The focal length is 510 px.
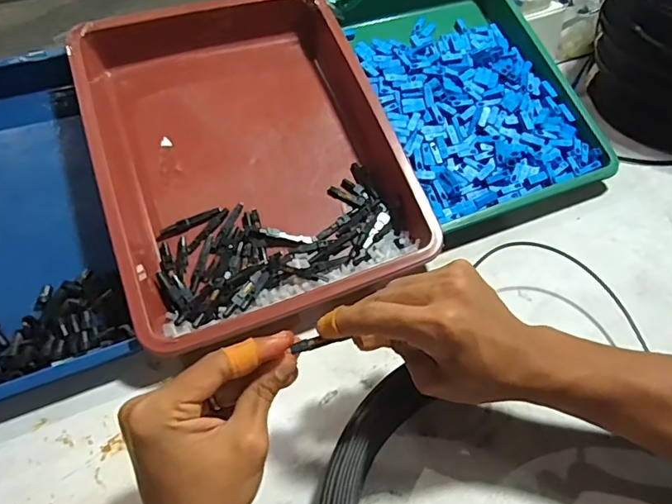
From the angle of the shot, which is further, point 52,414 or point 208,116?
point 208,116

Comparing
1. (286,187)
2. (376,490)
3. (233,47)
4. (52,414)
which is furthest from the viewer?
(233,47)

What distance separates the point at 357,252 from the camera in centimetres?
48.3

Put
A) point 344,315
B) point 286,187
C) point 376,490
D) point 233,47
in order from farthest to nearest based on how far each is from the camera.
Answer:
point 233,47
point 286,187
point 376,490
point 344,315

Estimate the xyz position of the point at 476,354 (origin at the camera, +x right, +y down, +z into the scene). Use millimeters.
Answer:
(83, 59, 296)

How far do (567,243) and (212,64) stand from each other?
428mm

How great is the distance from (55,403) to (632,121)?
25.54 inches

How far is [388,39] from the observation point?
0.592 meters

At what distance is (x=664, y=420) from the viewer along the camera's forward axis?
0.929 ft

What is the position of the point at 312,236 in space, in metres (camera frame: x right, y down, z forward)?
(-0.021, -0.017, 0.499)

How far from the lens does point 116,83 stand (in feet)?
1.803

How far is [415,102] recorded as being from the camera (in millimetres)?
554

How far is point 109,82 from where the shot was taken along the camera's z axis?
1.796 ft

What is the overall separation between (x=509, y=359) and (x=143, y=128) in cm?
42.0

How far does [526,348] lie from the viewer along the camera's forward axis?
0.314 metres

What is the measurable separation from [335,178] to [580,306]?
264 millimetres

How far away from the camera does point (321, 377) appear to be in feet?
1.386

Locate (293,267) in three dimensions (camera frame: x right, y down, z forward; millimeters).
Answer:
(-37, 12, 476)

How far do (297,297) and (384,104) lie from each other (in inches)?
9.54

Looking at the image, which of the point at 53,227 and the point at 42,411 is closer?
the point at 42,411

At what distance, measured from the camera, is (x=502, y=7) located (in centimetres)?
60.2

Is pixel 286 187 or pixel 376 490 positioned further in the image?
pixel 286 187

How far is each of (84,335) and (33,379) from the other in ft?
0.153
